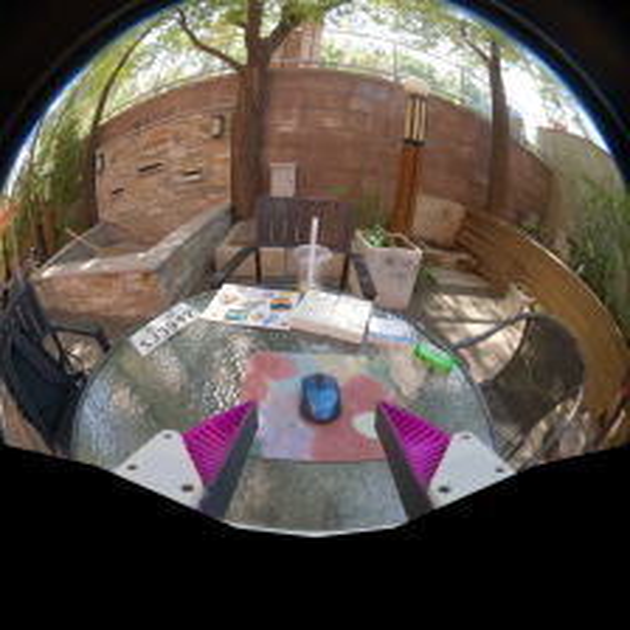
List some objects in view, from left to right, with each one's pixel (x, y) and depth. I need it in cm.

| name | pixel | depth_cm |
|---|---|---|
| sticker sheet | [232, 305] | 56.0 |
| white stone planter | [240, 234] | 232.7 |
| colorful mouse pad | [271, 378] | 40.0 |
| black patio chair | [279, 220] | 113.4 |
| white book | [313, 313] | 51.2 |
| blue computer mouse | [319, 392] | 35.3 |
| clear plastic cup | [322, 254] | 58.7 |
| white book | [350, 319] | 50.8 |
| white stone planter | [395, 271] | 172.7 |
| wooden lamp post | [403, 189] | 185.9 |
| green plastic package | [423, 350] | 45.8 |
| white stone planter | [513, 302] | 187.8 |

